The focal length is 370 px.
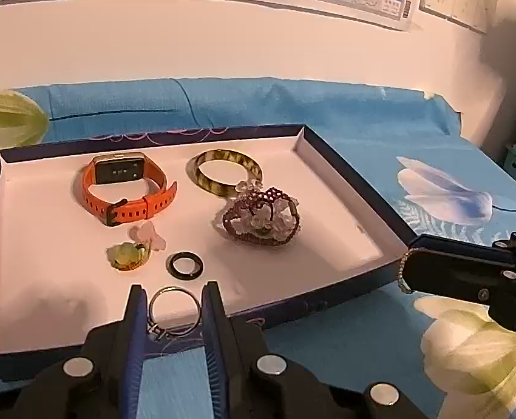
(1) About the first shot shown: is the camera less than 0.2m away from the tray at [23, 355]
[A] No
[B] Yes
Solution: [B] Yes
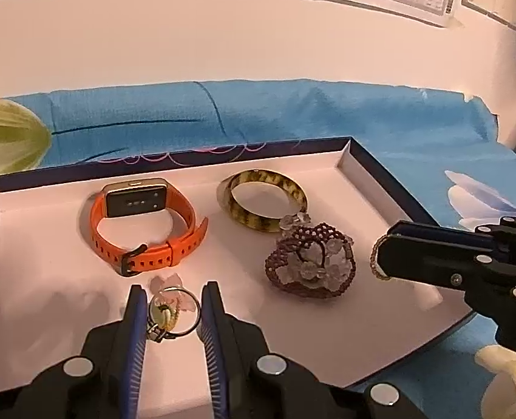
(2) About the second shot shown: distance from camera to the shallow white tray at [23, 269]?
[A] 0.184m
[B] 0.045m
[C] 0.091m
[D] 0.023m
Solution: [A] 0.184m
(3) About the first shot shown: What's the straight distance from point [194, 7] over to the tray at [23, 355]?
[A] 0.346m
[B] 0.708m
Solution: [A] 0.346m
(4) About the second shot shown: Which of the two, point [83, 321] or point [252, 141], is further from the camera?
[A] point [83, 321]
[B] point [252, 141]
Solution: [B] point [252, 141]
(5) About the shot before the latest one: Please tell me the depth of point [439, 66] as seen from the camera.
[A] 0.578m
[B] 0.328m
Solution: [A] 0.578m
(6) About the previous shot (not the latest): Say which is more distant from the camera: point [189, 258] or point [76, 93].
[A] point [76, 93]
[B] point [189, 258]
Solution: [A] point [76, 93]
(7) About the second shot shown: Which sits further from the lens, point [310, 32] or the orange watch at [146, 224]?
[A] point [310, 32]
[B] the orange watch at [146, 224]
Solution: [A] point [310, 32]
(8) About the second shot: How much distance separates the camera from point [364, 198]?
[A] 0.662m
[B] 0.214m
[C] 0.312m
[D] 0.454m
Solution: [C] 0.312m
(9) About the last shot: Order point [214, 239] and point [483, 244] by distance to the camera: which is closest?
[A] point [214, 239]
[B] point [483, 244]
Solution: [B] point [483, 244]
